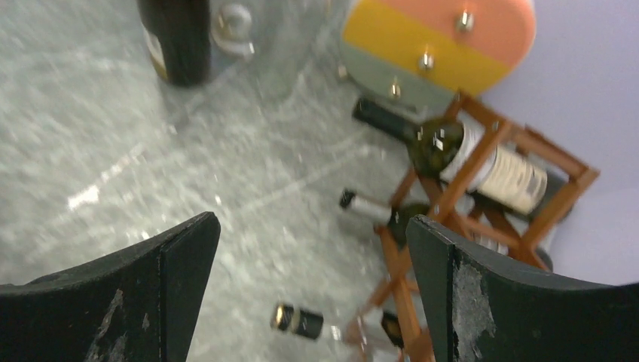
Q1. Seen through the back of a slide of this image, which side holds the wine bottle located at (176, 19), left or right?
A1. right

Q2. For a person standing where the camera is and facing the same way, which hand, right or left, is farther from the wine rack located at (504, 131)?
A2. left

